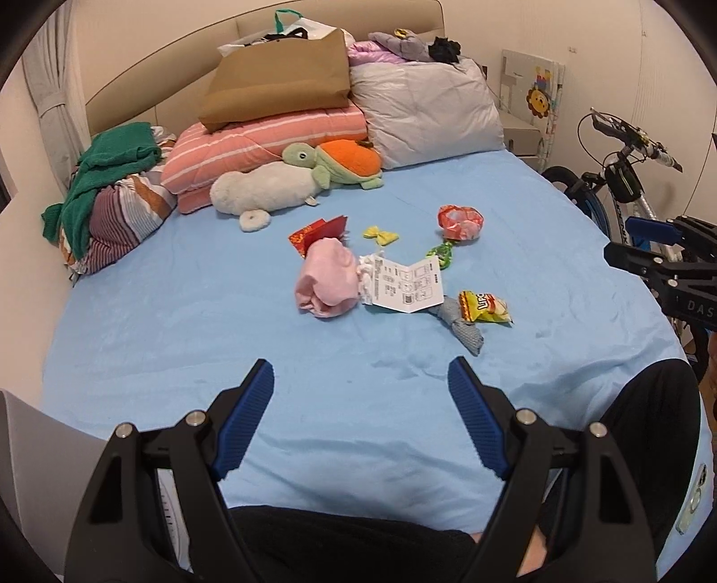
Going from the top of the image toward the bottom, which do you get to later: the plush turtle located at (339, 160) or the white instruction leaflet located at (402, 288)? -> The white instruction leaflet.
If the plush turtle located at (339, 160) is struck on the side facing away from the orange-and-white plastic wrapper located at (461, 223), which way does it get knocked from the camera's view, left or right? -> Right.
